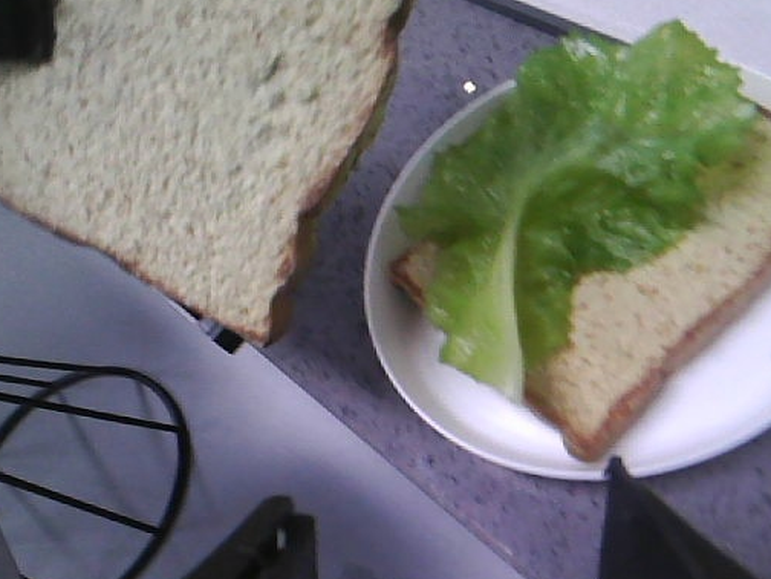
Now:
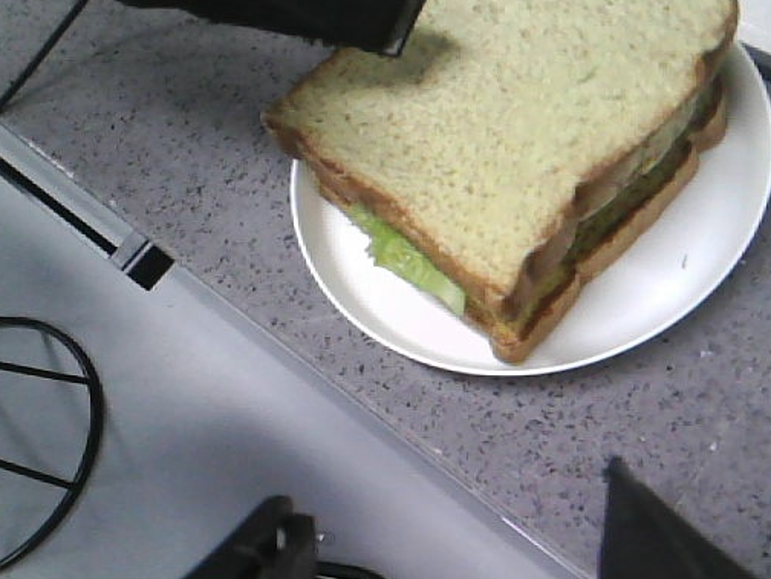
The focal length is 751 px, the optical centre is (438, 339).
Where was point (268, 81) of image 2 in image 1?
hidden
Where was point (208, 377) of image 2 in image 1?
[288, 427]
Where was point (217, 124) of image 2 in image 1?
hidden
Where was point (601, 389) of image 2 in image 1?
[685, 493]
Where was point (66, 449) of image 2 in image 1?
[153, 495]
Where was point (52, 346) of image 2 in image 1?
[146, 396]
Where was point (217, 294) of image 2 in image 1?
[291, 379]
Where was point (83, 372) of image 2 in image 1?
[172, 421]
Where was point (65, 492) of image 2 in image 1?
[150, 537]
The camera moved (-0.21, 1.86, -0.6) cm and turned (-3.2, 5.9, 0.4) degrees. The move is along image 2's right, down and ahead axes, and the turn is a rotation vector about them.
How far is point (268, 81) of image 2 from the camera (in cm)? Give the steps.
In image 1: hidden, so can't triangulate
Depth ≈ 35.6 cm
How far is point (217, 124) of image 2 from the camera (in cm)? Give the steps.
In image 1: hidden, so can't triangulate
Depth ≈ 35.2 cm
